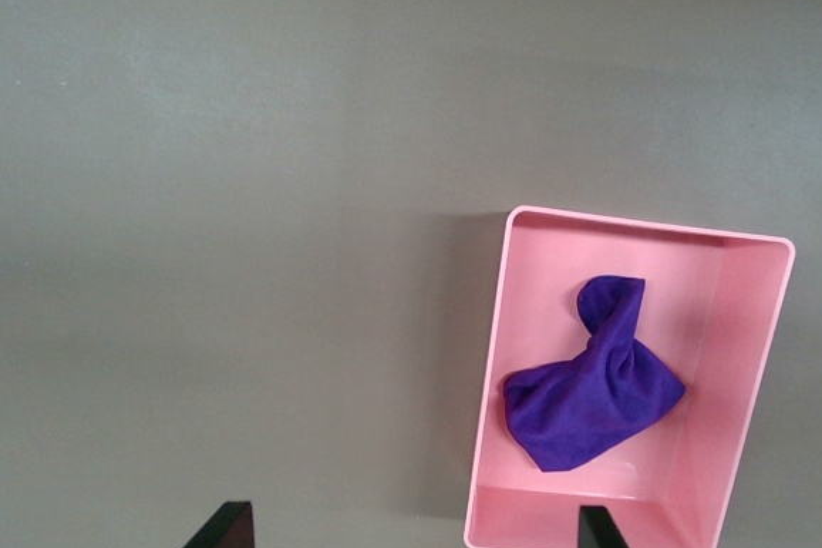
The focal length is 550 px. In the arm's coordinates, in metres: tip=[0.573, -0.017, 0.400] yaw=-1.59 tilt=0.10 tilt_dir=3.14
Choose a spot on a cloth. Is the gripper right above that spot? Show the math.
Cloth: at (576, 407)
Spot straight below the gripper: (443, 290)
Offset right in the image ≈ 0.132 m
Offset up in the image ≈ -0.112 m
Image right, in the arm's axes = (cos(yaw), sin(yaw)) = (cos(-1.59), sin(-1.59)) = (-0.019, -1.000)
Image up, in the arm's axes = (-sin(yaw), cos(yaw)) = (1.000, -0.019)
Move = offset right × image right + offset up × image up = 0.132 × (-0.019, -1.000) + (-0.112) × (1.000, -0.019) = (-0.115, -0.130) m
New position = tip + move = (0.573, -0.017) + (-0.115, -0.130) = (0.458, -0.147) m
Length of the move = √((-0.115)² + (-0.130)²) = 0.174 m
Lined up (within 0.02 m)? 0.174 ≥ 0.02, so no
